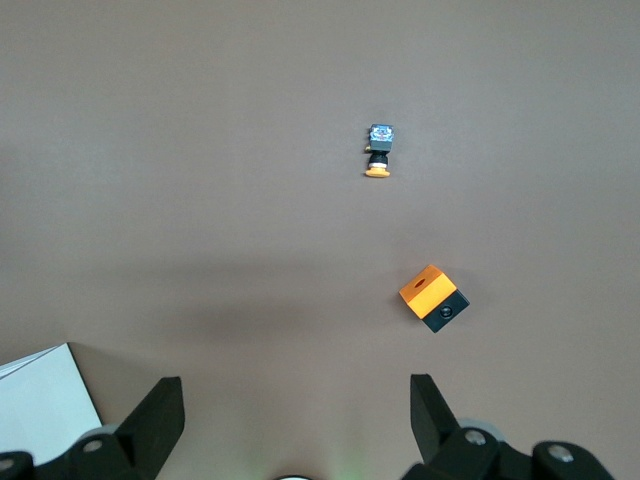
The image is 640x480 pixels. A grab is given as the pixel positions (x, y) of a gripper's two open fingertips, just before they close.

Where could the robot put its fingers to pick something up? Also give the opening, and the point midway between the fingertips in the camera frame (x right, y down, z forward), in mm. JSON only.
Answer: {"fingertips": [[362, 151], [395, 153]], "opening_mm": 52, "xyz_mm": [91, -142, 618]}

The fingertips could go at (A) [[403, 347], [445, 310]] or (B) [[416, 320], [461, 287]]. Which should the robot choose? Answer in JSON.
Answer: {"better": "B", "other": "finger_hits_object"}

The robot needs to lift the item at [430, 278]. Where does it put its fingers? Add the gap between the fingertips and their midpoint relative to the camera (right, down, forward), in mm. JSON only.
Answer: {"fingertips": [[412, 317], [455, 279]], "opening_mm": 90, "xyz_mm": [175, 90, 608]}

